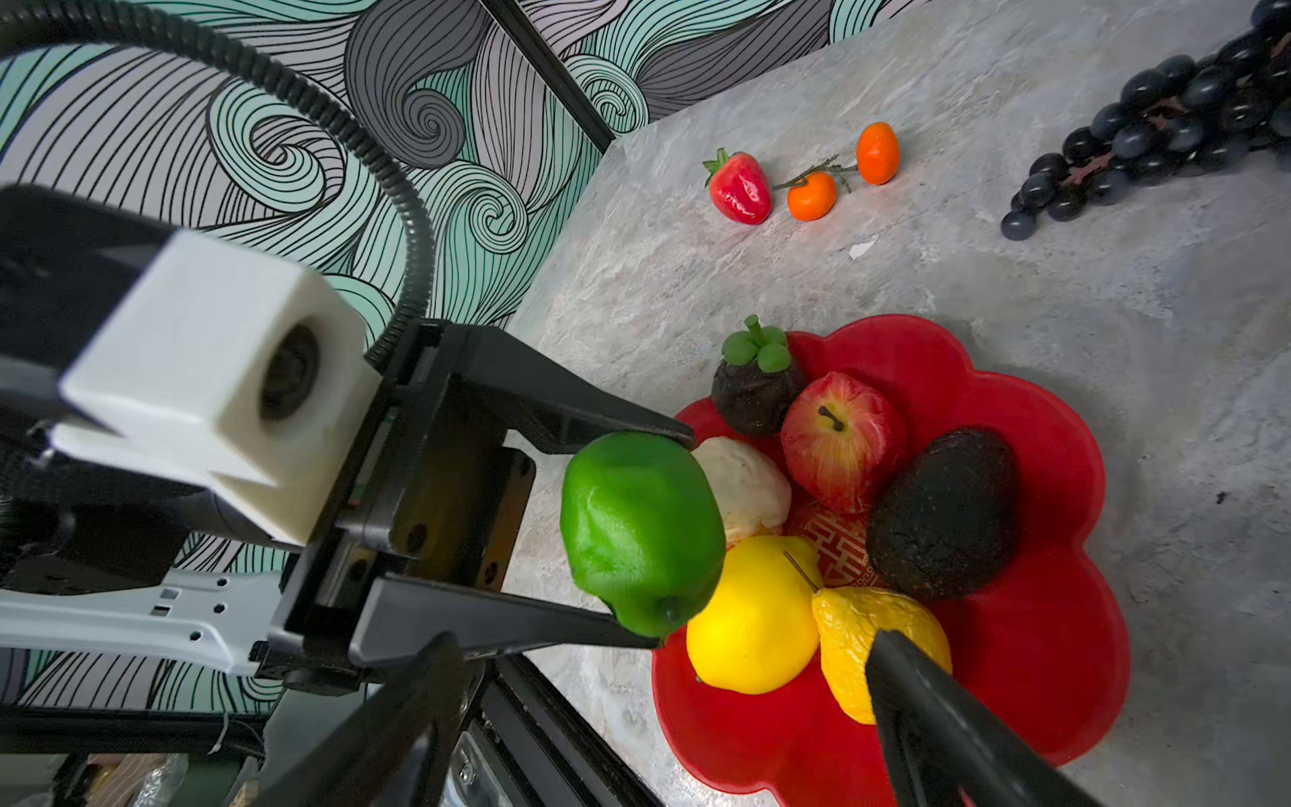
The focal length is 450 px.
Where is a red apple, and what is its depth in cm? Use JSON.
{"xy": [844, 427], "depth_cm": 24.0}
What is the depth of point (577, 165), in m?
0.87
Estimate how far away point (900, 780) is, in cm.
8.2
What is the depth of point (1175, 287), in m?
0.24
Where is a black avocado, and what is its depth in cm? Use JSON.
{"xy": [943, 530], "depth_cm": 20.0}
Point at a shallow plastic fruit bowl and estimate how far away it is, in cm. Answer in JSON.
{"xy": [1037, 631], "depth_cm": 18.9}
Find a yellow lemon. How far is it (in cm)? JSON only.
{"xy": [750, 637], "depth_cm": 22.6}
